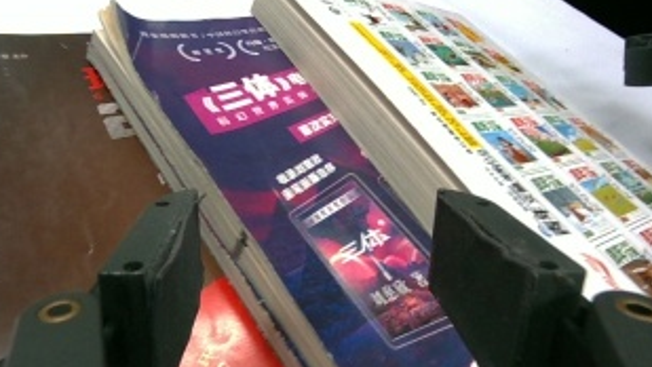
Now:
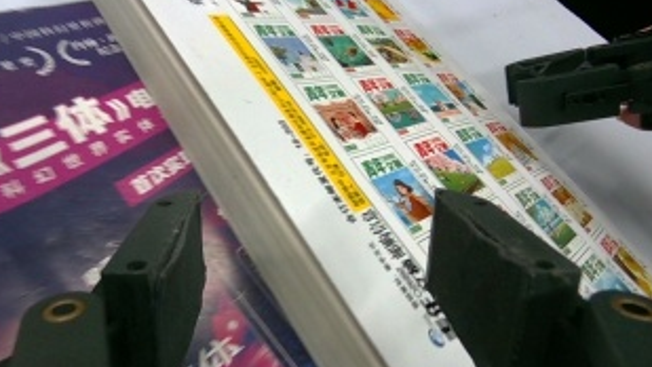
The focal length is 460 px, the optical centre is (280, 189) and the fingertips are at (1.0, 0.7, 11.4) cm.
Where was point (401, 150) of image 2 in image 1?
[500, 120]
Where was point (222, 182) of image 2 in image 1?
[365, 128]
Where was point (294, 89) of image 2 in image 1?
[414, 71]
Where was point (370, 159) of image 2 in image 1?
[477, 121]
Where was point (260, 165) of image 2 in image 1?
[400, 109]
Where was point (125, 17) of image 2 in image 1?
[284, 22]
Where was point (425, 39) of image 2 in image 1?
[506, 57]
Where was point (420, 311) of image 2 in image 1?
[530, 214]
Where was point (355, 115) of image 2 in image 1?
[461, 93]
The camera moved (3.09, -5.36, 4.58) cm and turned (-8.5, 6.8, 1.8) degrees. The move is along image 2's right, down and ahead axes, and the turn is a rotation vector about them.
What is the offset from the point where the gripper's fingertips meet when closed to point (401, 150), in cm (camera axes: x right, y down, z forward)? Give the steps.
Match in image 1: (500, 120)
Lens distortion: small
Without the rotation = (500, 120) rotated by (8.5, -6.8, -1.8) degrees = (439, 47)
Parallax in y = 47 - 150 = -103 px
Pixels from centre = 47 - 189 = -142 px
Depth = (focal length * move down - pixels from centre * move ahead) / parallax = (460 * (-5.36) - (-142) * 4.58) / (-103) = (-2465.6 - (-650.36)) / (-103) = -1815.24 / (-103) = 17.6 cm
Right of the camera = (x - centre x) * depth / focal length = (401 - 280) * 17.6 / 460 = 4.6 cm
Down from the camera = (y - centre y) * depth / focal length = (150 - 189) * 17.6 / 460 = -1.5 cm
Offset = (right, down, depth) - fingertips = (4.6, -1.5, 17.6) - (1.0, 0.7, 11.4) = (3.6, -2.2, 6.2) cm
If I closed now, would that point be between the fingertips? no
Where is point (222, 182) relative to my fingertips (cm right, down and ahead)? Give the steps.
Match in image 1: (365, 128)
Lens distortion: small
Without the rotation = (365, 128) rotated by (8.5, -6.8, -1.8) degrees = (308, 56)
Parallax in y = 56 - 182 = -126 px
Pixels from centre = 56 - 189 = -133 px
Depth = (focal length * move down - pixels from centre * move ahead) / parallax = (460 * (-5.36) - (-133) * 4.58) / (-126) = (-2465.6 - (-609.14)) / (-126) = -1856.46 / (-126) = 14.7 cm
Right of the camera = (x - centre x) * depth / focal length = (222 - 280) * 14.7 / 460 = -1.9 cm
Down from the camera = (y - centre y) * depth / focal length = (182 - 189) * 14.7 / 460 = -0.2 cm
Offset = (right, down, depth) - fingertips = (-1.9, -0.2, 14.7) - (1.0, 0.7, 11.4) = (-2.9, -0.9, 3.3) cm
If I closed now, would that point be between the fingertips? no
